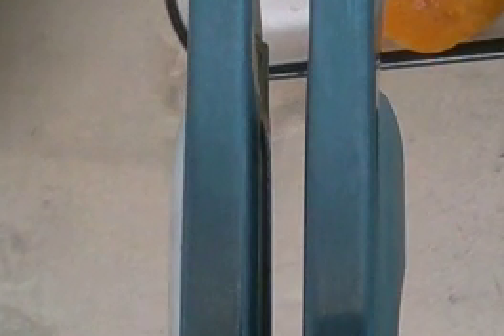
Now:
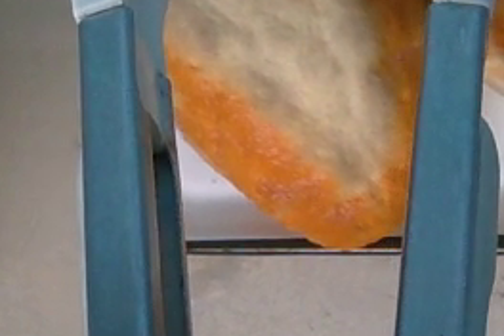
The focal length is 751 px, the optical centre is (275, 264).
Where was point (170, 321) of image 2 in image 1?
on the gripper
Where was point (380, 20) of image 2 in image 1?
out of view
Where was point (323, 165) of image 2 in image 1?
out of view
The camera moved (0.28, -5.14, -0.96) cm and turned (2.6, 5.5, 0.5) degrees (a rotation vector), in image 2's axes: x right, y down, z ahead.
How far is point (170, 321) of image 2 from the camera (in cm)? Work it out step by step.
Same point in image 1: it moves with the camera, so can't triangulate
Depth by eye ≈ 8.8 cm
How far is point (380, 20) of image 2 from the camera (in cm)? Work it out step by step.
Same point in image 1: out of view, so can't triangulate
Depth by eye ≈ 21.8 cm
